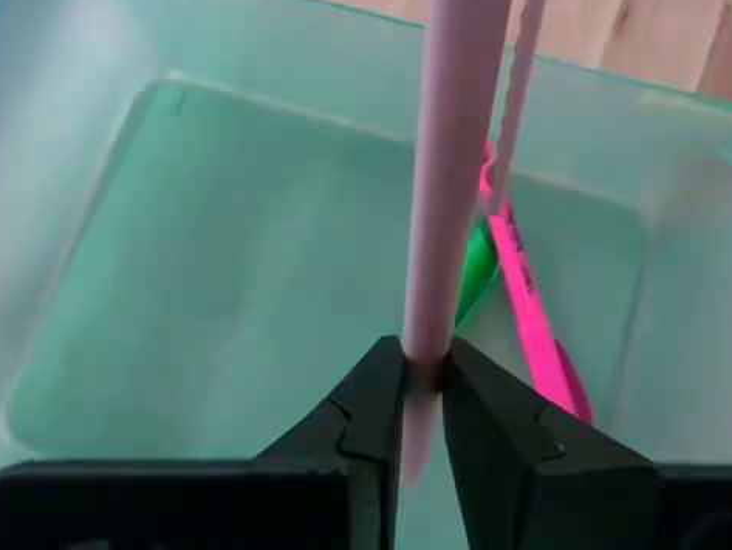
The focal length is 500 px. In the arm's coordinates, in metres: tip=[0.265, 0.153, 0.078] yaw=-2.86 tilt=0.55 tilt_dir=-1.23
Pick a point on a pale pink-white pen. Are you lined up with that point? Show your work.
Pale pink-white pen: pixel (446, 163)
Spot straight below the gripper: (430, 363)
Offset right in the image ≈ 0.001 m
Offset up in the image ≈ 0.028 m
Image right, in the arm's axes = (cos(yaw), sin(yaw)) = (cos(-2.86), sin(-2.86)) = (-0.961, -0.278)
Image up, in the arm's axes = (-sin(yaw), cos(yaw)) = (0.278, -0.961)
Move = offset right × image right + offset up × image up = 0.001 × (-0.961, -0.278) + 0.028 × (0.278, -0.961) = (0.007, -0.027) m
Target = tip + move = (0.265, 0.153) + (0.007, -0.027) = (0.272, 0.126) m
Length of the move = √(0.007² + (-0.027)²) = 0.028 m
Lined up (within 0.02 m)? 0.028 ≥ 0.02, so no
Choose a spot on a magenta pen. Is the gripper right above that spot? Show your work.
Magenta pen: pixel (536, 324)
Spot straight below the gripper: (430, 363)
Offset right in the image ≈ 0.045 m
Offset up in the image ≈ 0.017 m
Image right, in the arm's axes = (cos(yaw), sin(yaw)) = (cos(-2.86), sin(-2.86)) = (-0.961, -0.278)
Image up, in the arm's axes = (-sin(yaw), cos(yaw)) = (0.278, -0.961)
Move = offset right × image right + offset up × image up = 0.045 × (-0.961, -0.278) + 0.017 × (0.278, -0.961) = (-0.039, -0.029) m
Target = tip + move = (0.265, 0.153) + (-0.039, -0.029) = (0.226, 0.124) m
Length of the move = √((-0.039)² + (-0.029)²) = 0.049 m
Lined up (within 0.02 m)? 0.049 ≥ 0.02, so no
